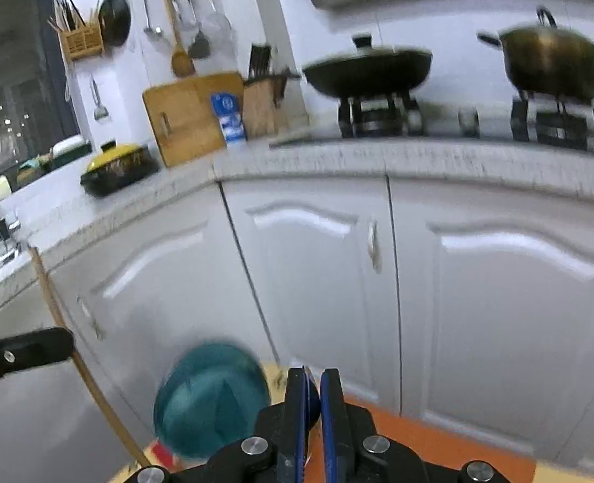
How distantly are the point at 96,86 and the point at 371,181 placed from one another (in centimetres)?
107.8

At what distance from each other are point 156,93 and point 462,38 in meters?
0.932

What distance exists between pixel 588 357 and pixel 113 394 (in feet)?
3.207

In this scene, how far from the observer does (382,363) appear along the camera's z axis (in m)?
0.737

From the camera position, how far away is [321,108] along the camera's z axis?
1.189 metres

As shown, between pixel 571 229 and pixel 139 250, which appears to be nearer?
pixel 571 229

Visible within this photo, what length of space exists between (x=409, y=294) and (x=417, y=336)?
103mm

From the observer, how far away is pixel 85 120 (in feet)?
3.258

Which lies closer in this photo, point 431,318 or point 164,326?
point 431,318

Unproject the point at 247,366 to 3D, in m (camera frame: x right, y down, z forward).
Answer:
(-0.049, 0.120, 0.304)

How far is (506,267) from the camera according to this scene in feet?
1.471

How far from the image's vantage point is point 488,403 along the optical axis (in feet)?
1.854

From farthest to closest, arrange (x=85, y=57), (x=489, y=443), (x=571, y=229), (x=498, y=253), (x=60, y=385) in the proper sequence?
(x=85, y=57), (x=489, y=443), (x=60, y=385), (x=498, y=253), (x=571, y=229)

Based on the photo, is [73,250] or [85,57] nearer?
[73,250]

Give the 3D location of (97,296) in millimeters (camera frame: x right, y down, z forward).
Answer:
(-420, 100, 606)

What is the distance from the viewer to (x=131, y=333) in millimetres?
671

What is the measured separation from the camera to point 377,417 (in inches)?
13.75

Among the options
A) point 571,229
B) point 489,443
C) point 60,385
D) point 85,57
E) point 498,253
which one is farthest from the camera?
point 85,57

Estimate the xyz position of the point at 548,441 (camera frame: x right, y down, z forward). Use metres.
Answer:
(0.560, 0.410, 0.475)

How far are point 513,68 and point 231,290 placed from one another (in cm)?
87.8

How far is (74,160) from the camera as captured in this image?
99.4 cm

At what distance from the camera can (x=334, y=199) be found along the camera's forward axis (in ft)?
2.039

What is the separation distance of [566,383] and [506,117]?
680mm
